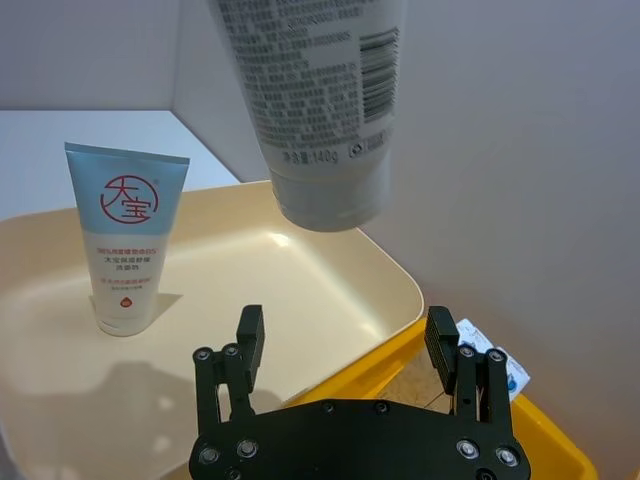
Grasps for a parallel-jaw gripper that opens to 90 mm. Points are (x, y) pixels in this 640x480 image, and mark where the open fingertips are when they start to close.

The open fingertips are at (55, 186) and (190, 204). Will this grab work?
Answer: Yes

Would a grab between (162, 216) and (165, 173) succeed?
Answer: Yes

